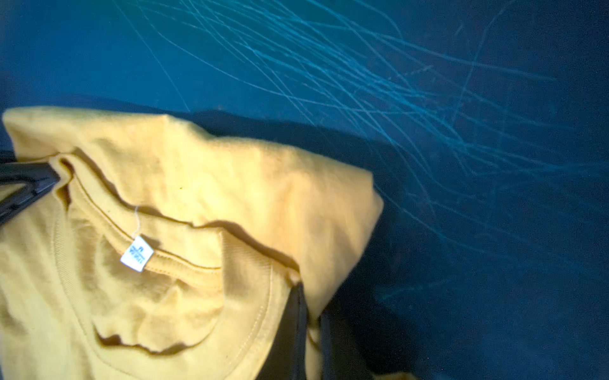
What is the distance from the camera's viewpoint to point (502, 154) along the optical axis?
0.08m

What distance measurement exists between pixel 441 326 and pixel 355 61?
0.11 meters

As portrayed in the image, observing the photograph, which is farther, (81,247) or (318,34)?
(81,247)

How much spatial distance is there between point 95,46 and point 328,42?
0.16 metres

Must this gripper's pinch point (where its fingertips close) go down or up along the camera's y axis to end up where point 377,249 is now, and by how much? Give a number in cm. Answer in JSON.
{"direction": "up", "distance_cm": 2.5}

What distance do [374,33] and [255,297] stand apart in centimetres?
12.3

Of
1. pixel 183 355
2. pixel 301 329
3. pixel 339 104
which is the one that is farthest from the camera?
pixel 183 355

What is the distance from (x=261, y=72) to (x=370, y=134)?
2.37 inches

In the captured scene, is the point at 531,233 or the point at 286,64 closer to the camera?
the point at 531,233

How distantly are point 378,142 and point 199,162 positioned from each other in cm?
8.7

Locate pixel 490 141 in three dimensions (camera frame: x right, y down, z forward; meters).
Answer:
(0.068, -0.015, 0.078)

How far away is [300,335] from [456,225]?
0.07 meters

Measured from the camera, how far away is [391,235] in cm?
9.0

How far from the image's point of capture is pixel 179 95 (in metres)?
0.12

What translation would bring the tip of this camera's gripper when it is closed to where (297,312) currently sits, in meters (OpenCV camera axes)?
(-0.007, -0.008, -0.017)

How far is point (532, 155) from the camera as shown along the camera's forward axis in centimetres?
7.4

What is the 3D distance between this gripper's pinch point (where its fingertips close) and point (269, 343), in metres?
0.03

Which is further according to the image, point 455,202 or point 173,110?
point 173,110

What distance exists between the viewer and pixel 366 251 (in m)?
0.09

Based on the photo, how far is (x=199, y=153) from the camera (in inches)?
4.23

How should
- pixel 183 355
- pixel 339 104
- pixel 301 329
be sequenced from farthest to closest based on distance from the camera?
pixel 183 355, pixel 339 104, pixel 301 329

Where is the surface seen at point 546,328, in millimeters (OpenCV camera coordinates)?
(86, 48, 75)

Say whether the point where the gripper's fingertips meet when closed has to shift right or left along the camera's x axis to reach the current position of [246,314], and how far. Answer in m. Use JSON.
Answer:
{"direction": "left", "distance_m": 0.033}

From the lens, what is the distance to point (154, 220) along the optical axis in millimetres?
121

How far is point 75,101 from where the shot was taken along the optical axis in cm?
15.1

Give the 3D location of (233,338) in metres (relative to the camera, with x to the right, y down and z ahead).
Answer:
(-0.035, 0.072, 0.107)

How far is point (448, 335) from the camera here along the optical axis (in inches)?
3.33
